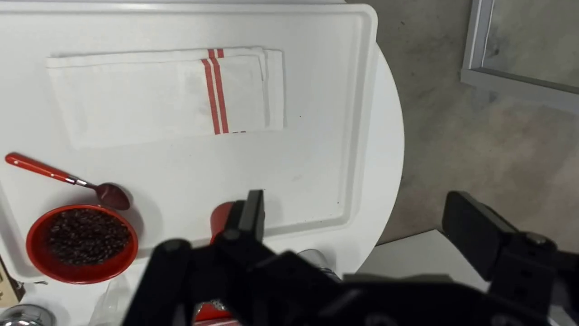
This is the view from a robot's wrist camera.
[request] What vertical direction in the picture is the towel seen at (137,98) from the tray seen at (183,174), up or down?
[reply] Up
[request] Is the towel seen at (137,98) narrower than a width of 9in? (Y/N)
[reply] Y
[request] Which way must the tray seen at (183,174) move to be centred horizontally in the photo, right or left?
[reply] Right
